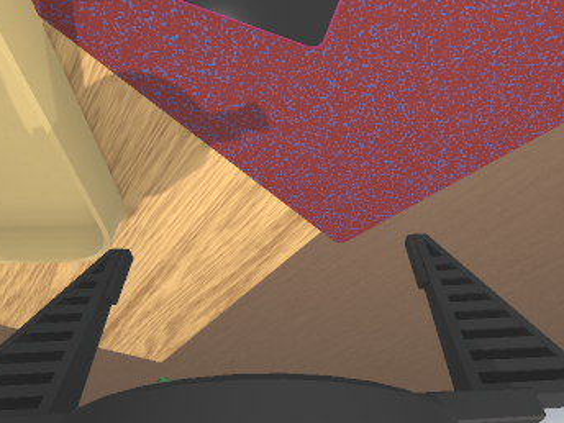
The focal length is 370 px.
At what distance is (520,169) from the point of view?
4.904 feet

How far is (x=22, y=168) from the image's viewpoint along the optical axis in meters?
0.317

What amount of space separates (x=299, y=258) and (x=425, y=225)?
652 mm

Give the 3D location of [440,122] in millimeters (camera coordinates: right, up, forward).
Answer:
(126, 71, 284)

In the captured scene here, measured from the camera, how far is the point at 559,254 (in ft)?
6.289

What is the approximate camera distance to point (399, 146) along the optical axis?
302mm

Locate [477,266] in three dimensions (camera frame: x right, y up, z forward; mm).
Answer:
(1090, -304, 1988)

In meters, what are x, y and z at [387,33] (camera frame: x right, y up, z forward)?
(0.070, 0.117, 0.237)

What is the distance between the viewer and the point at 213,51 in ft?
0.813

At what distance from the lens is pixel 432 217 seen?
170.4cm

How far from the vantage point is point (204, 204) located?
0.351m

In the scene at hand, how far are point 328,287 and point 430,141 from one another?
1905 millimetres

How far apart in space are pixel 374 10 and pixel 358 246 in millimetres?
1696

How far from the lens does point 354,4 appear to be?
0.225 meters

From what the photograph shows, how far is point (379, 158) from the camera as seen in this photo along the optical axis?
1.019 ft
